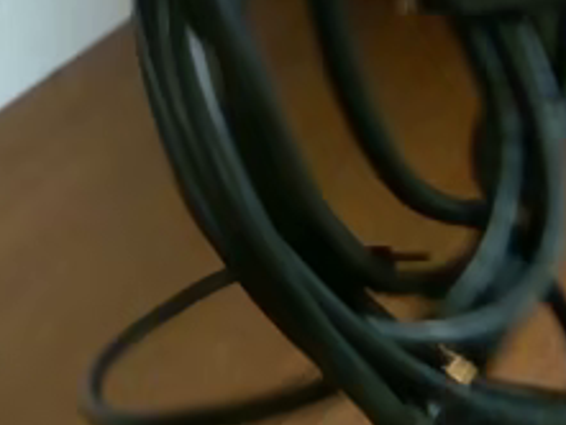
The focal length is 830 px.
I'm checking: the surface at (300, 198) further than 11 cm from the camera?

Yes.

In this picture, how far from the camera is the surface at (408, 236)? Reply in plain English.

Looking through the camera, the surface at (408, 236) is about 66.8 cm away.

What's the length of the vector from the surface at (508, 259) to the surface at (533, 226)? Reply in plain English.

The surface at (508, 259) and the surface at (533, 226) are 0.9 cm apart.

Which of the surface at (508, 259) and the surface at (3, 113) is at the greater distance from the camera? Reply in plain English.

Between the surface at (508, 259) and the surface at (3, 113), the one lying at greater depth is the surface at (3, 113).

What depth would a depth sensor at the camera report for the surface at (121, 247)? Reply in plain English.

The surface at (121, 247) lies at roughly 66.5 cm from the camera.

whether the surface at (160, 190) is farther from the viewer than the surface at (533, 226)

Yes.

